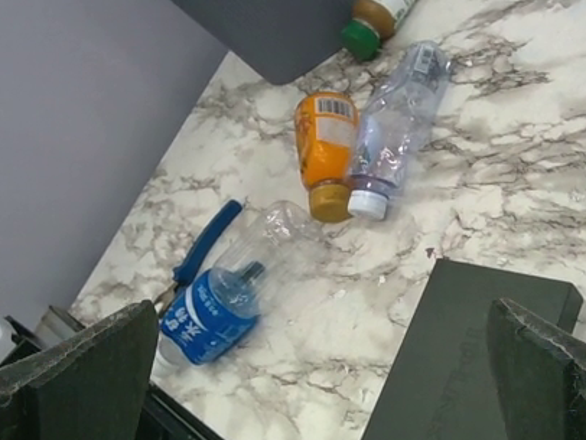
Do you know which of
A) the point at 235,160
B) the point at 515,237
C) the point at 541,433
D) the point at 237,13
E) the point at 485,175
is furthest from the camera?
the point at 235,160

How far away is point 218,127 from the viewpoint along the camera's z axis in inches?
30.66

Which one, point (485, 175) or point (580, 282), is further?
point (485, 175)

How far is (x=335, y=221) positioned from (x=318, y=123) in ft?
0.295

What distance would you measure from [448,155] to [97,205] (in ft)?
1.829

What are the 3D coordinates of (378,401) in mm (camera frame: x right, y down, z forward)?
(58, 122, 371)

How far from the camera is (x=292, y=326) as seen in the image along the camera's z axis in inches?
19.53

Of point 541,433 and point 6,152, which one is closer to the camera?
point 541,433

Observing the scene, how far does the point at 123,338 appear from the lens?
0.130 m

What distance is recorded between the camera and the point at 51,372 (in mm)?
101

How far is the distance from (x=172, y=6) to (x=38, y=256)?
0.410m

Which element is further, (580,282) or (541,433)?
(580,282)

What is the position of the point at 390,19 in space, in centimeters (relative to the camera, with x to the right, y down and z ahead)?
(10.3, -21.1, 59.6)

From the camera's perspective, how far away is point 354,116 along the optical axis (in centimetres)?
53.8

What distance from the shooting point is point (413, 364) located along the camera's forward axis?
36.7 centimetres

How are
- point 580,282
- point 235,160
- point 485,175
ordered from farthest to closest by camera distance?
point 235,160, point 485,175, point 580,282

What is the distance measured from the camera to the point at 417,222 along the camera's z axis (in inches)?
18.13

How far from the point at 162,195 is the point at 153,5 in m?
0.289

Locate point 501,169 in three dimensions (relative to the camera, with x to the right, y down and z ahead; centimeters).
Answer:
(16.3, -4.0, 43.1)

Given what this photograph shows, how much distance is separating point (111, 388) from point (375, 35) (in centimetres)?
54.4

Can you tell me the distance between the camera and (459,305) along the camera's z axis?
36.6 centimetres

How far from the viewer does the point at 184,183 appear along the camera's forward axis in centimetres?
75.9

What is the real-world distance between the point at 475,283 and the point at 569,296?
0.062 m
